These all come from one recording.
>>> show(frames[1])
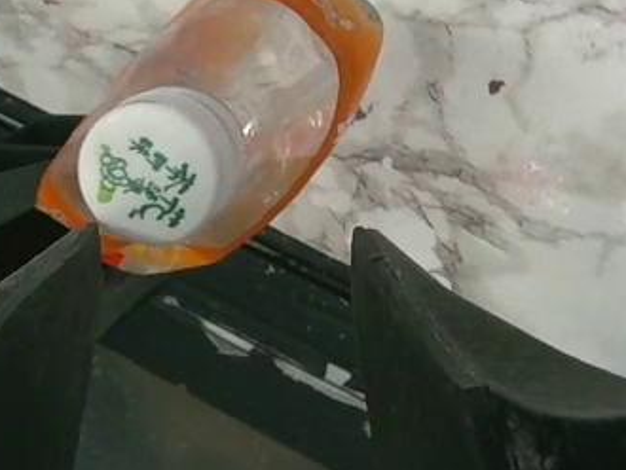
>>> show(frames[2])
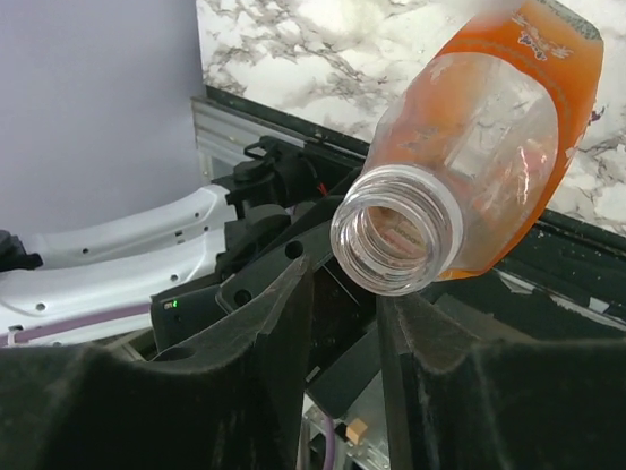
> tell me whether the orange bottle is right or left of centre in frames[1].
Left
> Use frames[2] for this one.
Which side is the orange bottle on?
Right
